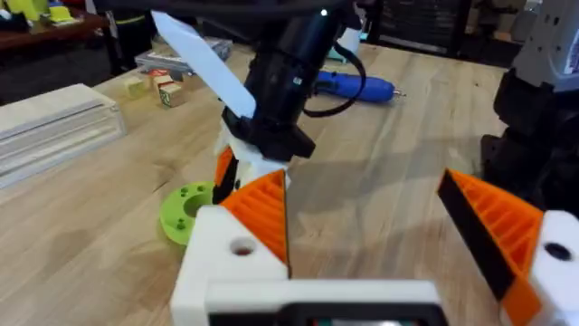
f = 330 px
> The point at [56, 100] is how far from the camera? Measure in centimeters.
47.8 centimeters
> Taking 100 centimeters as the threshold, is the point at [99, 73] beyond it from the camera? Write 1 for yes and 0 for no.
1
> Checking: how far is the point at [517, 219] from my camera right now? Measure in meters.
0.129 meters
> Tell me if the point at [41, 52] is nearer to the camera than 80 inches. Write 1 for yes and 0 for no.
0
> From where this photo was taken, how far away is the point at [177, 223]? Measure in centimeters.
34.9 centimeters
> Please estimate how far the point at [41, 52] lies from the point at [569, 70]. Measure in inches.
147.8 inches
